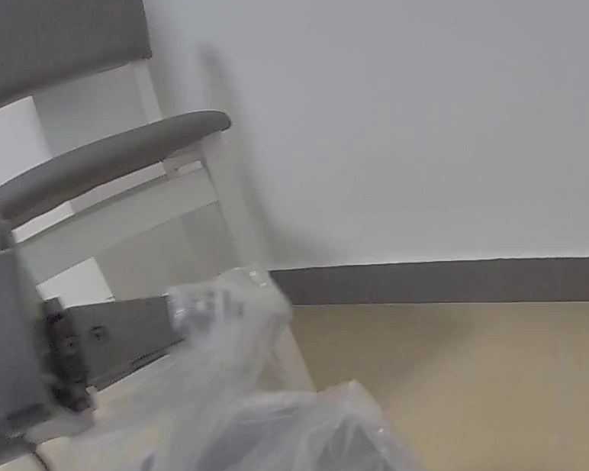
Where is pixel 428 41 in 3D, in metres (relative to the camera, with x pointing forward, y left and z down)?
(0.592, -0.193, -0.318)

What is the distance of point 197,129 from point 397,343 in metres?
0.492

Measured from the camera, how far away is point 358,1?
2.062 ft

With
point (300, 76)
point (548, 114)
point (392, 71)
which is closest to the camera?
point (548, 114)

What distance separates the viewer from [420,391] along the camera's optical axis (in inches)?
21.28

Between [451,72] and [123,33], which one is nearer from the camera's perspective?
[451,72]

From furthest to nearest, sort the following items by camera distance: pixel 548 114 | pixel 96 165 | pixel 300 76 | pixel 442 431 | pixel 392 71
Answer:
1. pixel 300 76
2. pixel 392 71
3. pixel 548 114
4. pixel 442 431
5. pixel 96 165

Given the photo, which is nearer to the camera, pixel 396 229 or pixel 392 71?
pixel 392 71

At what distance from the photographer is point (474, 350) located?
1.924 ft

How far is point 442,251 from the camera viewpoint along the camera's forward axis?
2.330 ft

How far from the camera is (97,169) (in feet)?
1.206

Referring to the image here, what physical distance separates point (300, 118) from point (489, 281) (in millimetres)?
472

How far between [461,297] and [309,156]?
16.05 inches

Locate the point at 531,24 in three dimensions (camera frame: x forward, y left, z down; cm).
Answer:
(49.8, -32.3, -33.5)

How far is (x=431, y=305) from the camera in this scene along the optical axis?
762 millimetres

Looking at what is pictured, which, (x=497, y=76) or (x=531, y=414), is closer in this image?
(x=531, y=414)

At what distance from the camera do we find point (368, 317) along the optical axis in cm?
79.7

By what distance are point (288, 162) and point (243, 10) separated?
30.4 centimetres

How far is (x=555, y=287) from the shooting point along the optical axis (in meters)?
0.606

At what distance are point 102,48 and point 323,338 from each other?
26.32 inches

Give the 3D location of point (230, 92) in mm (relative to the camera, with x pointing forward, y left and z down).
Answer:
(827, 138, -288)

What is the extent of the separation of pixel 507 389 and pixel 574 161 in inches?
15.05

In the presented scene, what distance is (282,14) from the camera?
2.319 feet
